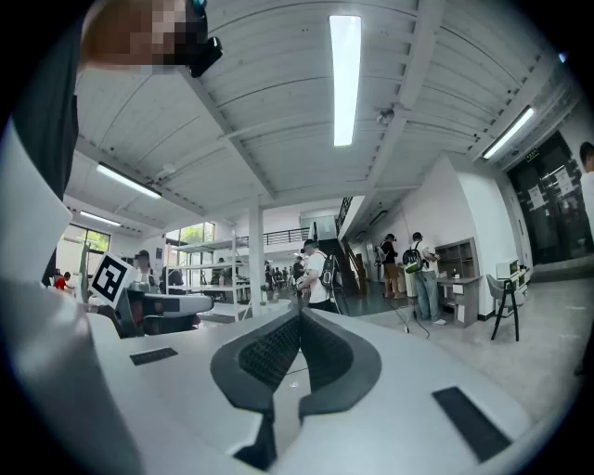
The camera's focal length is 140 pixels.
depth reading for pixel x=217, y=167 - 2.1 m.
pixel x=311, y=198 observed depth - 3.0 m.
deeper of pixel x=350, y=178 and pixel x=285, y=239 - Pixel x=285, y=239.
